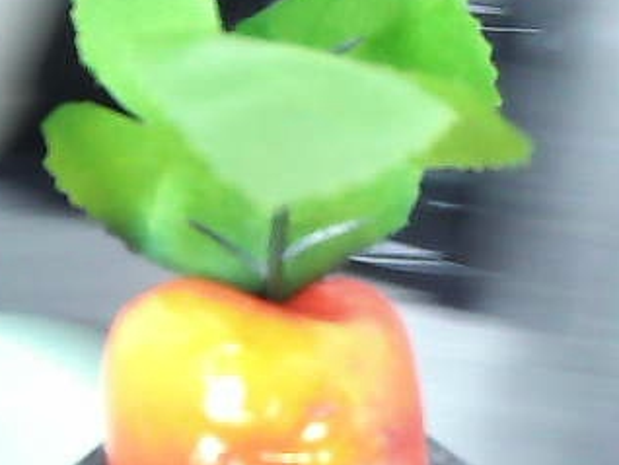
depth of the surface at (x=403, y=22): 12.2 cm
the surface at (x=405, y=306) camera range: 29.6 cm
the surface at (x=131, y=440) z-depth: 9.5 cm
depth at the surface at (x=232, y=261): 10.2 cm
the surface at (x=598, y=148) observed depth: 31.1 cm
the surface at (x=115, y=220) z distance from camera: 10.9 cm
